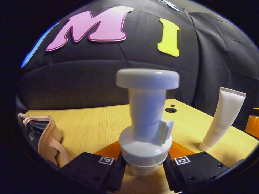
How far back from the lens is the pump bottle at <145, 124>? -> 61 millimeters
What's the camera depth reading for the spot at <129, 84>? -> 52 millimeters
How far from the camera would you say the spot at <90, 56> is? -> 283 millimeters
how far apart the spot at <104, 102> and the pump bottle at <145, 124> -> 366 millimeters
What is the depth value of the spot at <189, 49>? -> 394 millimeters
